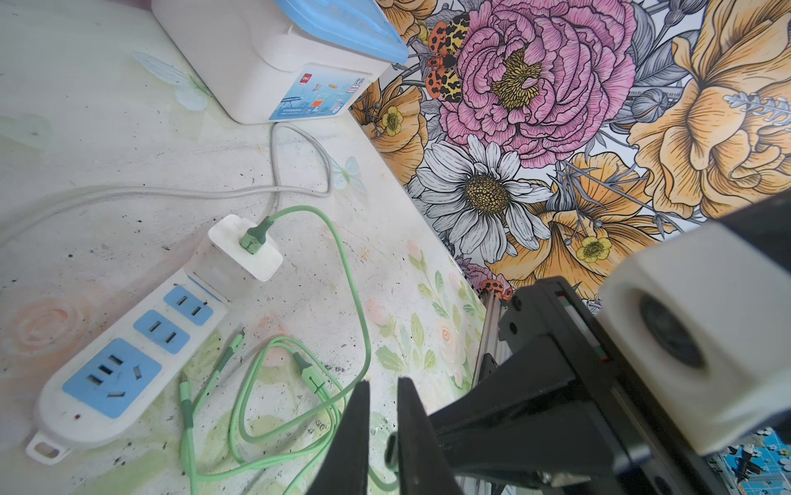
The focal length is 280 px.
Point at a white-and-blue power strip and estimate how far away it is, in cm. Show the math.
Pixel: (128, 356)
Edges: (121, 316), (175, 374)
Size in pixels = √((175 - 121)² + (374 - 316)²) = 79 px
Real size ≈ 5.4 cm
Distance = focal length × real size / size in pixels = 280 × 5.4 / 79 = 19.1 cm
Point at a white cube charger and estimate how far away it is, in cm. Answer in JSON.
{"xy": [239, 257], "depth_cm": 21.7}
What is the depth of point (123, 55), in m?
0.32
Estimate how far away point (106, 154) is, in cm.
26.1
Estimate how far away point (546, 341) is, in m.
0.13
